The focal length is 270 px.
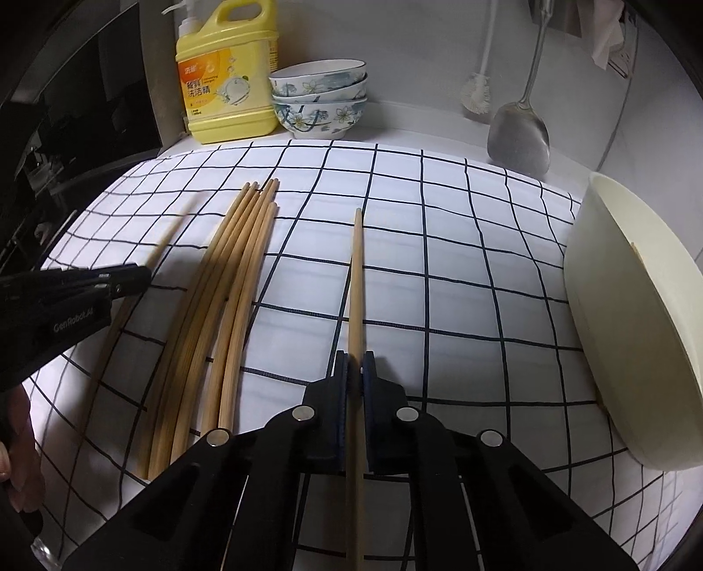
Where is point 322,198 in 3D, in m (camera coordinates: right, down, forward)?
(-0.024, -0.082, 0.208)

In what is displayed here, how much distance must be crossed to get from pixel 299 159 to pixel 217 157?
0.10 metres

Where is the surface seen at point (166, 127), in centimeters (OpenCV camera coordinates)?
(-30.3, -28.0, 29.2)

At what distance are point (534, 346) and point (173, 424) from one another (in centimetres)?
20.3

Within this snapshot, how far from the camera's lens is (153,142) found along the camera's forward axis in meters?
0.29

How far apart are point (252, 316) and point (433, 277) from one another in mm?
110

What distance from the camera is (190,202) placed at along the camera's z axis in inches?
8.13

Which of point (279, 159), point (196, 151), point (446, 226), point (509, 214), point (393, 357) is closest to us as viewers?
point (393, 357)

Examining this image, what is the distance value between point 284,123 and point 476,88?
0.26m

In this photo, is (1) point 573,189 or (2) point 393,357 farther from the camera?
(1) point 573,189

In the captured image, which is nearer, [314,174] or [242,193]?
[242,193]

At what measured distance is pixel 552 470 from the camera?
0.299ft

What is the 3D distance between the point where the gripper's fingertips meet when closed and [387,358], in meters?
0.02

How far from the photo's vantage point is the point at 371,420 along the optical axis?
7.6cm

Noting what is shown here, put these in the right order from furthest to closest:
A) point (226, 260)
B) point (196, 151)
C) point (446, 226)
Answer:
point (196, 151) > point (446, 226) > point (226, 260)

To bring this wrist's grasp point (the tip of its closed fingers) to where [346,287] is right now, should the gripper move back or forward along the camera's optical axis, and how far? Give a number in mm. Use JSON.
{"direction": "forward", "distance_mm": 27}

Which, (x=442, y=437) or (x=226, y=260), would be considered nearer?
(x=442, y=437)

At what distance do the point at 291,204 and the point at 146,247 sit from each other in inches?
5.06

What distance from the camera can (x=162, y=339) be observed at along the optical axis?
0.13 metres

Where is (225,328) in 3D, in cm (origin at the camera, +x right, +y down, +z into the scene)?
(-6.7, 1.5, 13.2)

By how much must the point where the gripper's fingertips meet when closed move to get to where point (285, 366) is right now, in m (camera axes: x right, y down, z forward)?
(-0.034, -0.004, -0.003)

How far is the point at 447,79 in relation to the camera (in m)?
0.27

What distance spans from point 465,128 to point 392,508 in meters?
0.43

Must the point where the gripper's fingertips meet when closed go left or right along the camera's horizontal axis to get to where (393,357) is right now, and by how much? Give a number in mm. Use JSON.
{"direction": "right", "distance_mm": 19}

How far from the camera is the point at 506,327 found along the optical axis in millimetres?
143

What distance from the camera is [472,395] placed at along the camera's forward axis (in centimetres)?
12.0

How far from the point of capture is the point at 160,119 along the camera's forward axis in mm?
272
